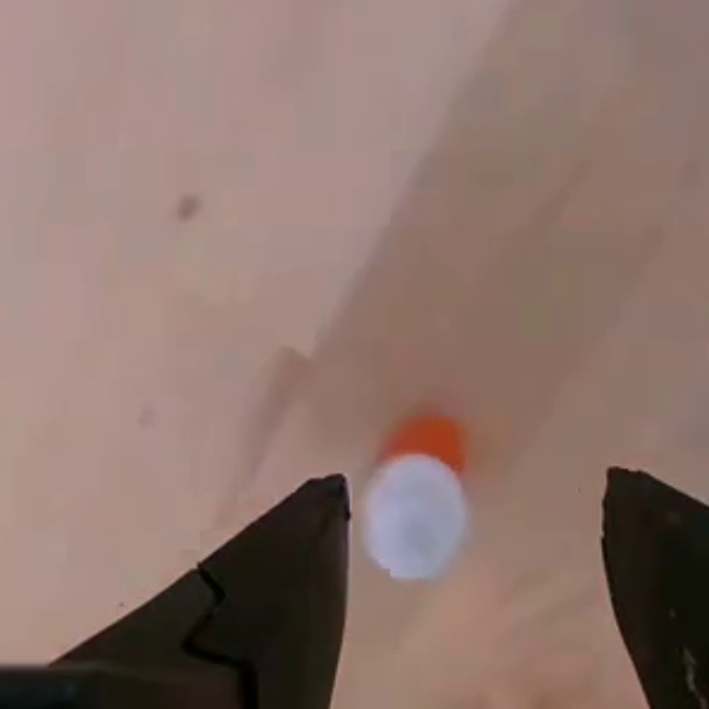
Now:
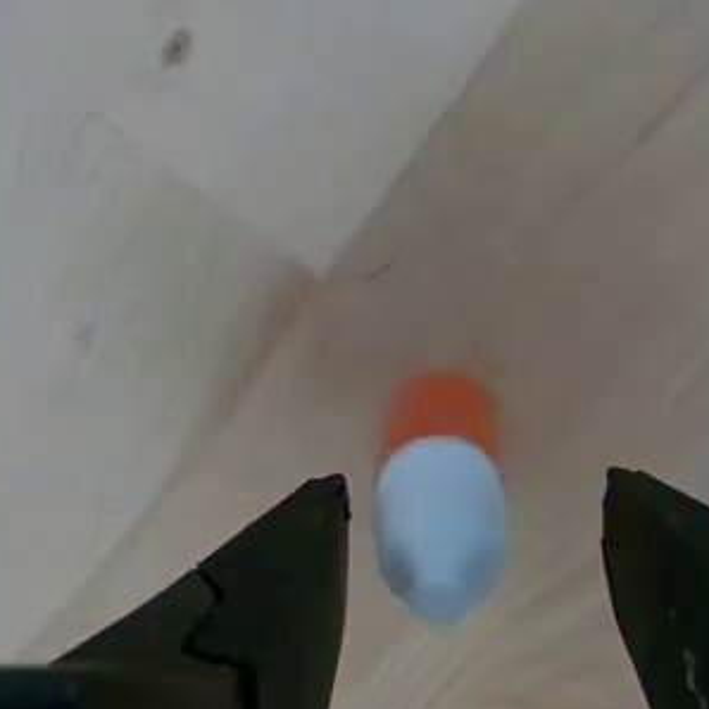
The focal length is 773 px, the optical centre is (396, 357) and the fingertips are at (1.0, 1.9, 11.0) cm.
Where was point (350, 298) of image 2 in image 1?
[335, 368]
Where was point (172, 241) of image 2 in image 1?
[198, 343]
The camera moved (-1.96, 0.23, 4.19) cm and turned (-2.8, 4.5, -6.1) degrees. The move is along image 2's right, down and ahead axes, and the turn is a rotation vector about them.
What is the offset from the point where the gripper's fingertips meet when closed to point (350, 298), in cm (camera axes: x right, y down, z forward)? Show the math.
Same point in image 1: (335, 368)
Lens distortion: small
Without the rotation = (335, 368) rotated by (2.8, -4.5, 6.1) degrees = (275, 320)
Shift in x = 275 - 350 = -75 px
Pixels from centre = 275 - 396 = -121 px
Depth = (focal length * move right - pixels from centre * move ahead) / shift = (773 * (-1.96) - (-121) * 4.19) / (-75) = (-1515.08 - (-506.99)) / (-75) = -1008.09 / (-75) = 13.4 cm
Right of the camera = (x - centre x) * depth / focal length = (350 - 396) * 13.4 / 773 = -0.8 cm
Down from the camera = (y - centre y) * depth / focal length = (298 - 357) * 13.4 / 773 = -1.0 cm
From the fingertips = (right, down, depth) - fingertips = (-0.8, -1.0, 13.4) - (1.0, 1.9, 11.0) = (-1.8, -2.9, 2.4) cm
Between the fingers? no
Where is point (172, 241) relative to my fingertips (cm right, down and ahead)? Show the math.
Same point in image 1: (198, 343)
Lens distortion: small
Without the rotation = (198, 343) rotated by (2.8, -4.5, 6.1) degrees = (136, 280)
Shift in y = 280 - 241 = 39 px
Pixels from centre = 280 - 357 = -77 px
Depth = (focal length * move down - pixels from centre * move ahead) / shift = (773 * 0.23 - (-77) * 4.19) / 39 = (177.79 - (-322.63)) / 39 = 500.42 / 39 = 12.8 cm
Right of the camera = (x - centre x) * depth / focal length = (172 - 396) * 12.8 / 773 = -3.7 cm
Down from the camera = (y - centre y) * depth / focal length = (241 - 357) * 12.8 / 773 = -1.9 cm
From the fingertips = (right, down, depth) - fingertips = (-3.7, -1.9, 12.8) - (1.0, 1.9, 11.0) = (-4.7, -3.8, 1.8) cm
Between the fingers? no
